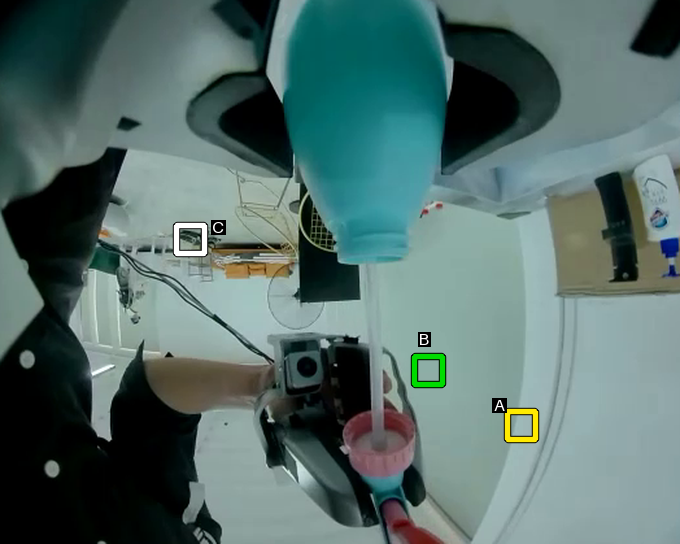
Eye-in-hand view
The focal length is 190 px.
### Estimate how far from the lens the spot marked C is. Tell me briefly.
I'd say 3.31 m.

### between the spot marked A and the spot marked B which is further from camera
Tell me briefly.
That's the spot marked B.

